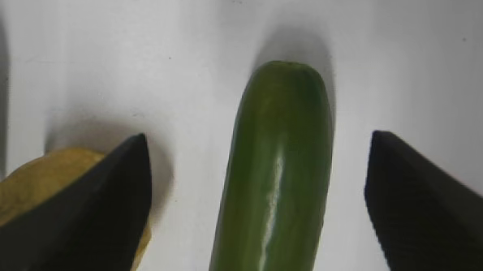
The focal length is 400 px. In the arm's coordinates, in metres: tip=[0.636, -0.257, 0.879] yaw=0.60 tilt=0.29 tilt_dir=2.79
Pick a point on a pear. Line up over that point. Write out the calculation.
Pear: at (33, 189)
Where the gripper would land: (273, 120)
Offset right in the image ≈ -0.101 m
Offset up in the image ≈ -0.032 m
Image right, in the arm's axes = (cos(yaw), sin(yaw)) = (cos(0.60), sin(0.60)) = (0.825, 0.565)
Image up, in the arm's axes = (-sin(yaw), cos(yaw)) = (-0.565, 0.825)
Move = offset right × image right + offset up × image up = -0.101 × (0.825, 0.565) + (-0.032) × (-0.565, 0.825) = (-0.065, -0.083) m
Goal = tip + move = (0.636, -0.257) + (-0.065, -0.083) = (0.571, -0.340) m
Distance to move = √((-0.065)² + (-0.083)²) = 0.105 m
Lined up before moving (within 0.02 m)? 0.105 ≥ 0.02, so no
